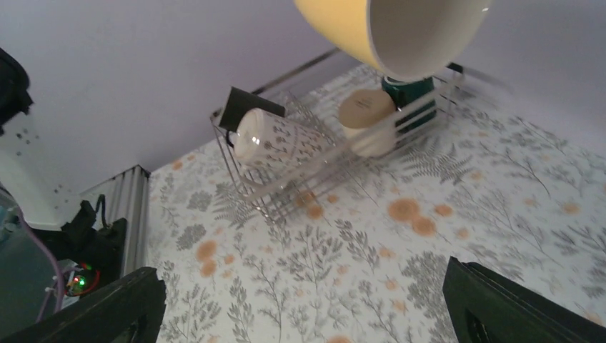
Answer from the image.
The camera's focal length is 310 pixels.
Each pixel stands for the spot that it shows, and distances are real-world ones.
distance from the spot at <186, 226> to the spot at <207, 118> is roughly 34 cm
The estimated depth of the spot at <429, 284> from the camera is 37 cm.
The camera sees the spot at <155, 53> at a depth of 70 cm.
The spot at <174, 24> has a depth from the camera of 68 cm.
The spot at <207, 118> is farther from the camera than the spot at <186, 226> by 23 cm.
